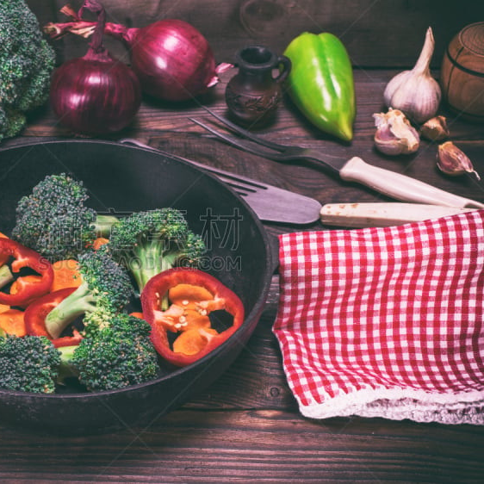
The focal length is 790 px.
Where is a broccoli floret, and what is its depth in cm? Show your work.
Position in the image: (58, 219)
Edges: (15, 213), (116, 220)
Apparent span = sqrt((116 - 15)^2 + (220 - 213)^2) = 101 px
Physical span: about 6.9 cm
Depth = focal length * physical span / apparent span = 790 * 6.9 / 101 = 54.0 cm
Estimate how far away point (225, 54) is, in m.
0.751
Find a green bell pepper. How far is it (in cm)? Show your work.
Position in the image: (322, 83)
Edges: (307, 32), (344, 140)
Apparent span = sqrt((344 - 307)^2 + (140 - 32)^2) = 114 px
Physical span: about 9.5 cm
Depth = focal length * physical span / apparent span = 790 * 9.5 / 114 = 65.8 cm
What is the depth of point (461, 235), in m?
0.490
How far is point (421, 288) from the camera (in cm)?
49.6
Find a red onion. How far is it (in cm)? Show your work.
Position in the image: (159, 55)
Edges: (47, 24), (218, 79)
Apparent span = sqrt((218 - 47)^2 + (79 - 24)^2) = 180 px
Physical span: about 14.9 cm
Depth = focal length * physical span / apparent span = 790 * 14.9 / 180 = 65.4 cm
